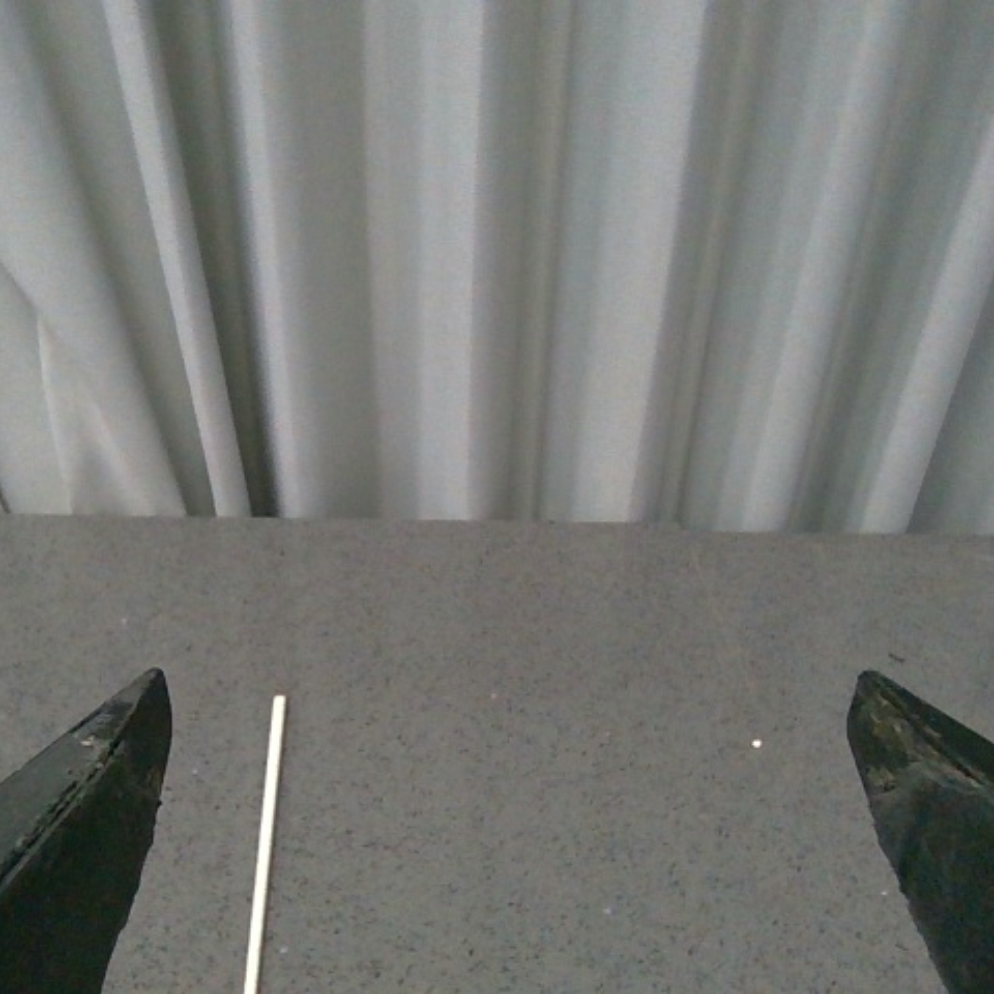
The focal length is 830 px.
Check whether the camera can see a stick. Yes
